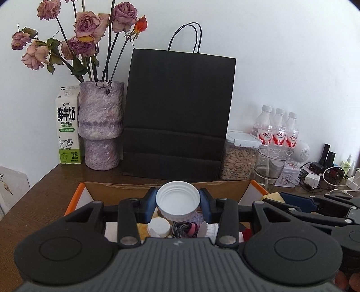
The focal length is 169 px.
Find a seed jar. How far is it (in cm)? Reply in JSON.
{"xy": [238, 159], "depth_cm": 44.0}
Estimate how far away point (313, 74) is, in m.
0.455
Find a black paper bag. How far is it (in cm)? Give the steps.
Position in the image: (180, 112)
Opposite edges: (124, 110), (228, 121)
Apparent size = √((228 - 124)² + (121 - 110)²) = 105 px
Physical size ≈ 25.3 cm
Distance from the camera = focal length · physical size / apparent size = 169 · 25.3 / 105 = 40.7 cm
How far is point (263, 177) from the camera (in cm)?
40.1
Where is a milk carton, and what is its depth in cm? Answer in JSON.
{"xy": [67, 125], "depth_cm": 40.3}
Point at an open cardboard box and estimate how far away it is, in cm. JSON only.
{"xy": [126, 190], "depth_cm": 27.0}
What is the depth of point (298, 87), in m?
0.477
